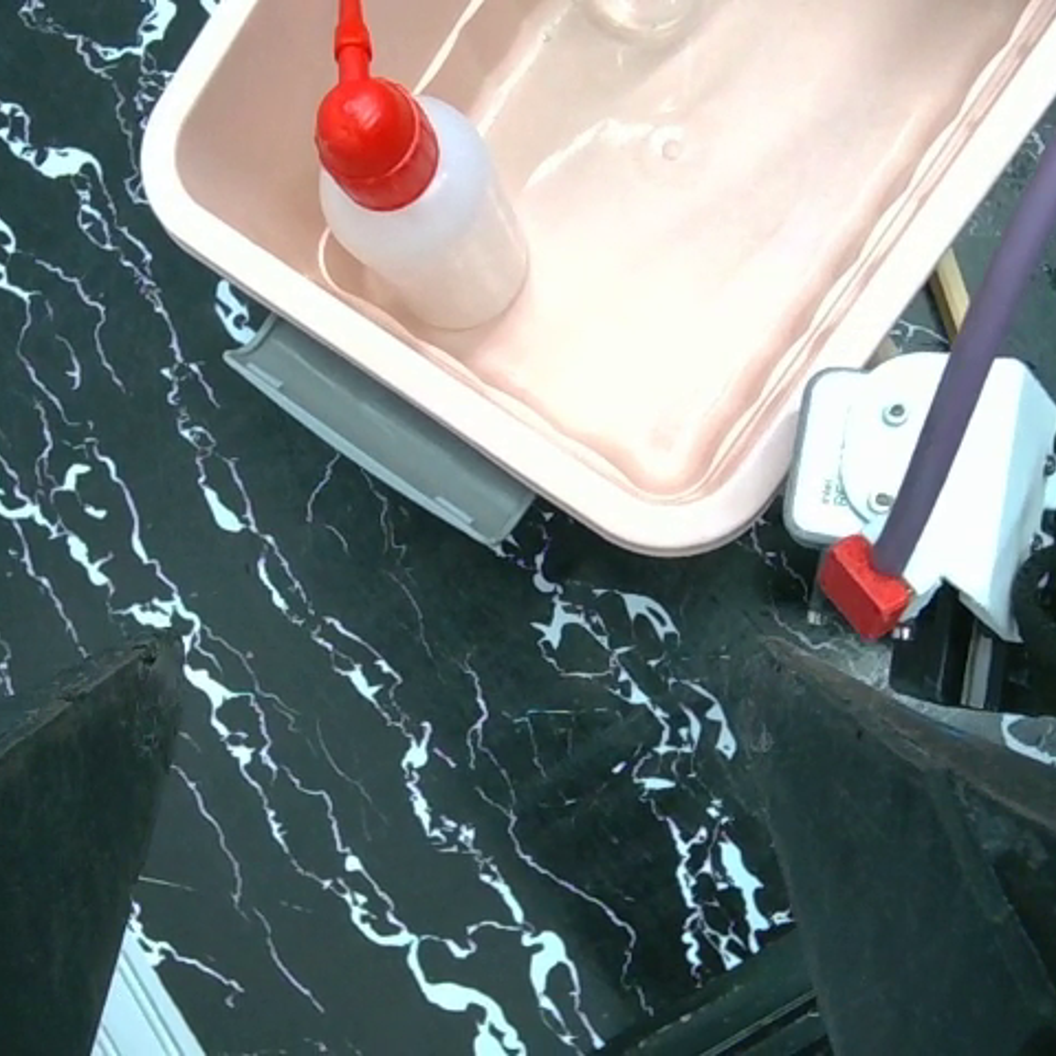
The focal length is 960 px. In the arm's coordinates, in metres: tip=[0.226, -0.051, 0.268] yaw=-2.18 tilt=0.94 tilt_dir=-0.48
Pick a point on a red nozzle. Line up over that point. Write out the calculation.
Red nozzle: pixel (377, 144)
Going straight down, the gripper lands at: (576, 607)
Gap right in the picture ≈ -0.046 m
Gap up in the picture ≈ 0.136 m
Picture right, in the arm's axes = (cos(yaw), sin(yaw)) = (cos(-2.18), sin(-2.18)) = (-0.572, -0.820)
Picture up, in the arm's axes = (-sin(yaw), cos(yaw)) = (0.820, -0.572)
Move = gap right × picture right + gap up × picture up = -0.046 × (-0.572, -0.820) + 0.136 × (0.820, -0.572) = (0.138, -0.040) m
Goal = tip + move = (0.226, -0.051) + (0.138, -0.040) = (0.364, -0.091) m
Distance to move = √(0.138² + (-0.040)²) = 0.144 m
Already lined up (within 0.02 m)? 0.144 ≥ 0.02, so no
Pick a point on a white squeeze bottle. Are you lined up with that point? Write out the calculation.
White squeeze bottle: pixel (416, 207)
Going straight down, the gripper lands at: (576, 607)
Gap right in the picture ≈ -0.042 m
Gap up in the picture ≈ 0.130 m
Picture right, in the arm's axes = (cos(yaw), sin(yaw)) = (cos(-2.18), sin(-2.18)) = (-0.572, -0.820)
Picture up, in the arm's axes = (-sin(yaw), cos(yaw)) = (0.820, -0.572)
Move = gap right × picture right + gap up × picture up = -0.042 × (-0.572, -0.820) + 0.130 × (0.820, -0.572) = (0.131, -0.040) m
Goal = tip + move = (0.226, -0.051) + (0.131, -0.040) = (0.357, -0.091) m
Distance to move = √(0.131² + (-0.040)²) = 0.137 m
Lined up (within 0.02 m)? 0.137 ≥ 0.02, so no
